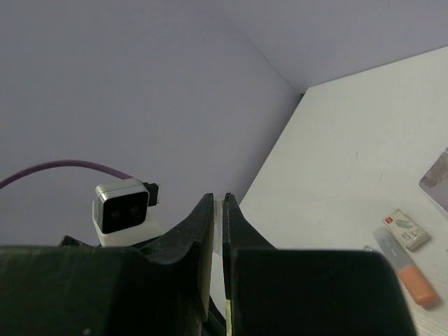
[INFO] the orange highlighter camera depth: 12.7 inches
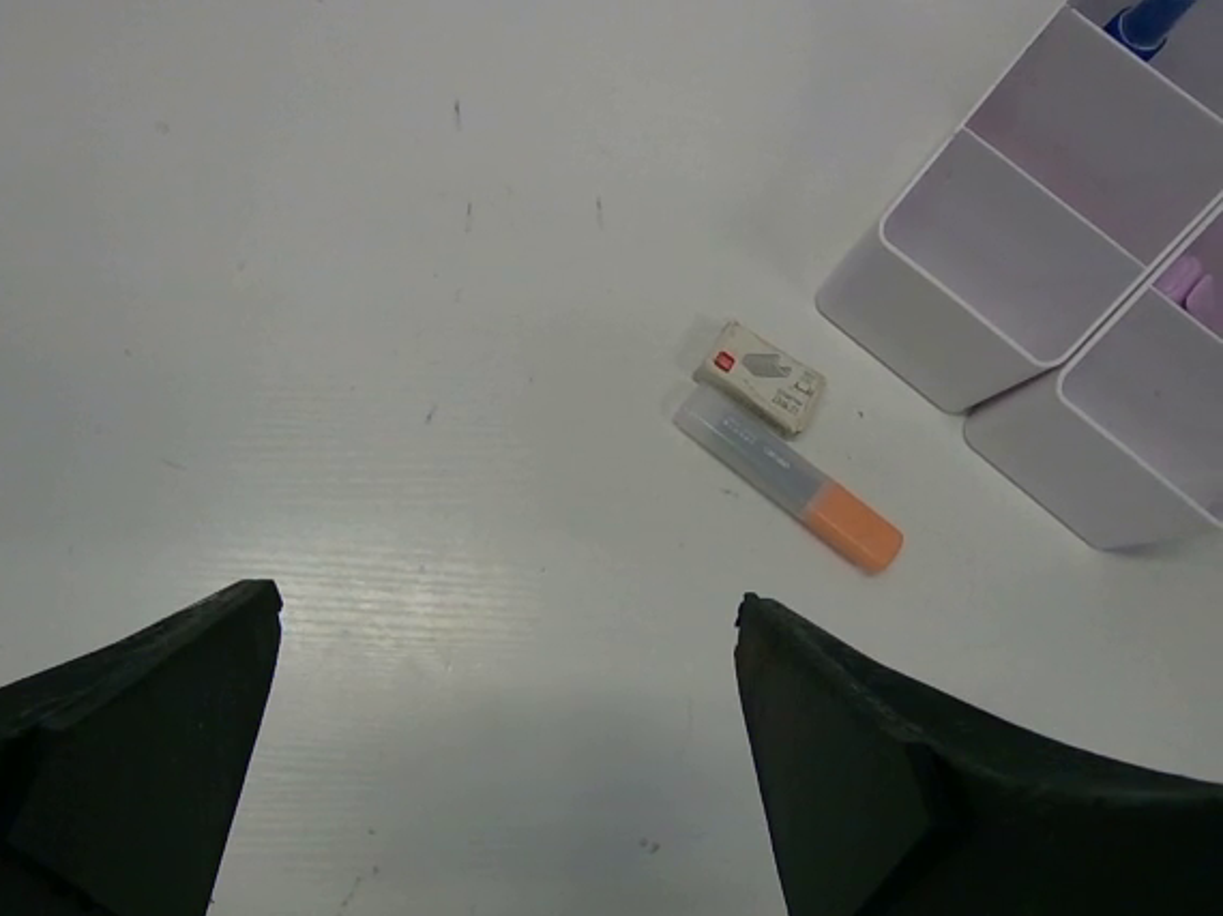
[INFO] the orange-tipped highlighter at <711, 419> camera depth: 15.1 inches
